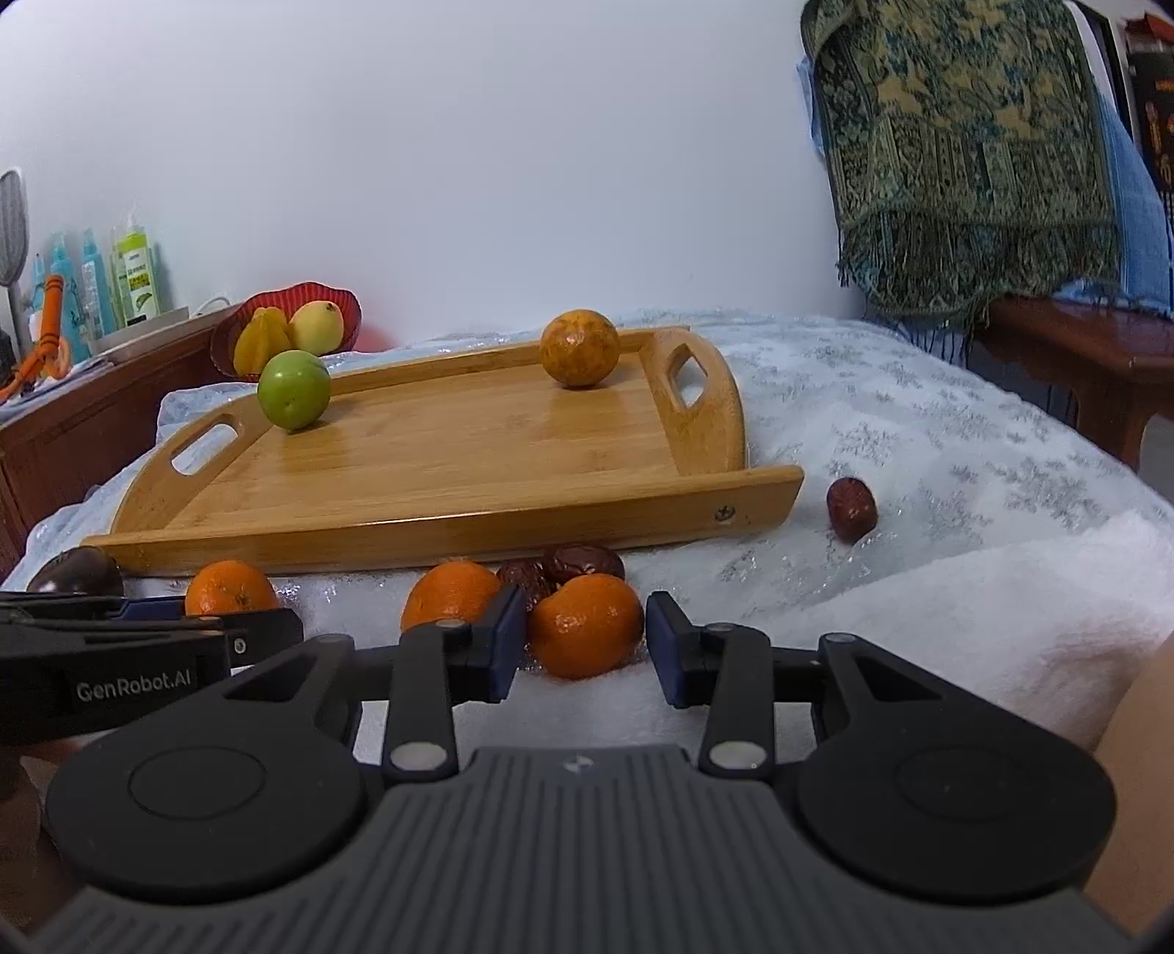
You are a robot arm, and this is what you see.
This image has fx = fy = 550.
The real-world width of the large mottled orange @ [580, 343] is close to 51 mm.
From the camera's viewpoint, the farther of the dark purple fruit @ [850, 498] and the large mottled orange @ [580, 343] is the large mottled orange.
